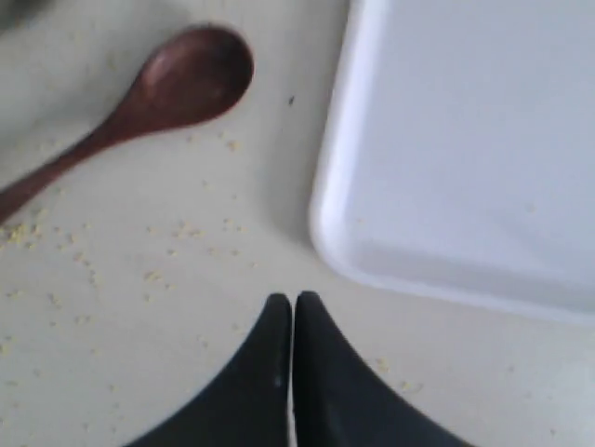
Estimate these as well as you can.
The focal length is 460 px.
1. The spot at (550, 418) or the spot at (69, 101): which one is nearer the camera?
The spot at (69, 101) is closer.
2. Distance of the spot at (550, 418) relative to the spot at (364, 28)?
It's about 22.0 cm.
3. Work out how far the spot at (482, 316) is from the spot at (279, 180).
I get 12.3 cm.
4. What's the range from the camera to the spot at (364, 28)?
20.5 cm, roughly.
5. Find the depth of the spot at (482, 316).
About 23.2 cm from the camera.
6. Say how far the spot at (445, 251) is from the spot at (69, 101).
Roughly 18.6 cm in a straight line.
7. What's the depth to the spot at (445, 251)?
Somewhere near 22.5 cm.
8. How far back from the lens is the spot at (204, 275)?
21.3 cm, roughly.
